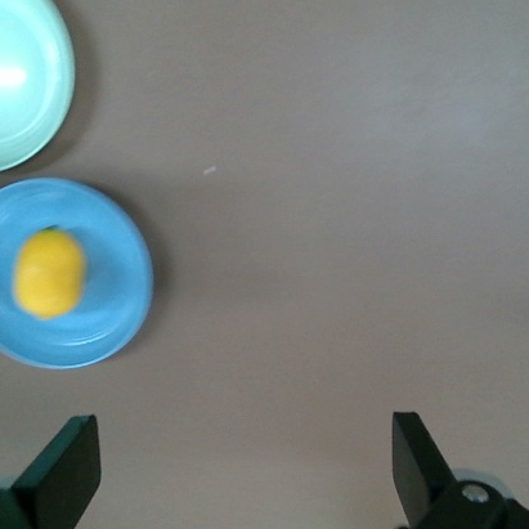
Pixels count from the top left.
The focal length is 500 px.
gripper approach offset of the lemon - 303mm
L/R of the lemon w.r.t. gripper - Left
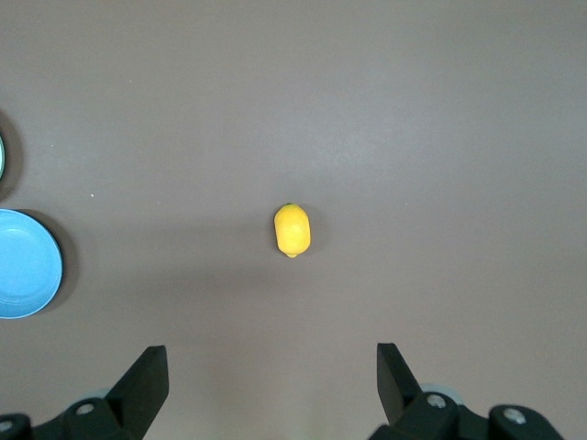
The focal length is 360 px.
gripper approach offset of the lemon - 421mm
